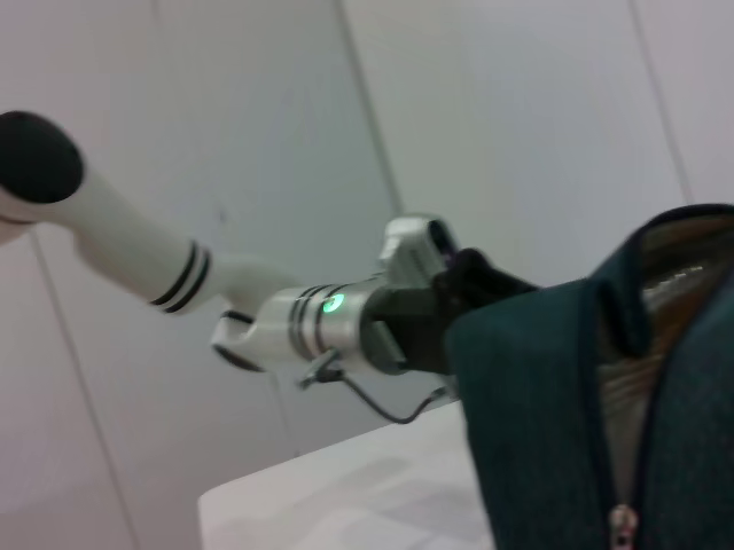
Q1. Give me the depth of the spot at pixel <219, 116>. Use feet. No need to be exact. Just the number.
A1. 5

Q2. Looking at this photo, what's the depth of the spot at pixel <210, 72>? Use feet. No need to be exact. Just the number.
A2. 5

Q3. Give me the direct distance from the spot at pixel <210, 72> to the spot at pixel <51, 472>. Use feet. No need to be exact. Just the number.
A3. 3

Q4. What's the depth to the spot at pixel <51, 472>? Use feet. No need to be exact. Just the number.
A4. 5

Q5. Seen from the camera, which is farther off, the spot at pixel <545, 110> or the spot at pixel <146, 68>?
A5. spot at pixel <146, 68>

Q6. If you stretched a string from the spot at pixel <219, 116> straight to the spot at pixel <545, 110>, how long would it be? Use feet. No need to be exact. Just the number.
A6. 3

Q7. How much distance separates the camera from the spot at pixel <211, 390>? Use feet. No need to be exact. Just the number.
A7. 5

